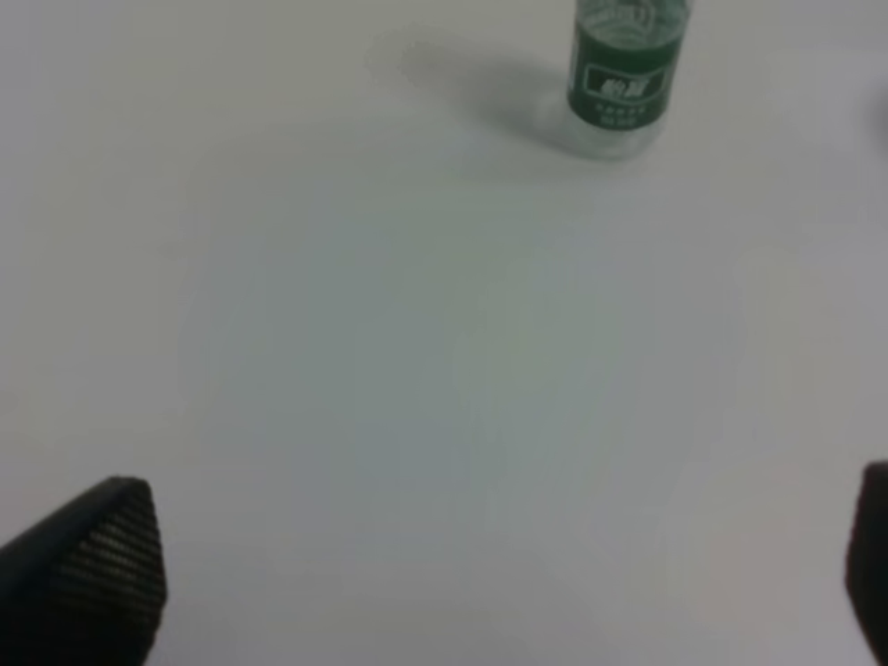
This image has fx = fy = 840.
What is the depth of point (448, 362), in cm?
38.7
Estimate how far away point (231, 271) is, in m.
0.421
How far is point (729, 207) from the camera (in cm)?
45.0
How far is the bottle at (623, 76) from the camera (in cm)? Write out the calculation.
True size: about 5.2 cm
Endpoints: (570, 70), (671, 82)
Size in pixels = sqrt((671 - 570)^2 + (82 - 70)^2) = 102 px
Depth = focal length * true size / size in pixels = 840 * 5.2 / 102 = 42.8 cm
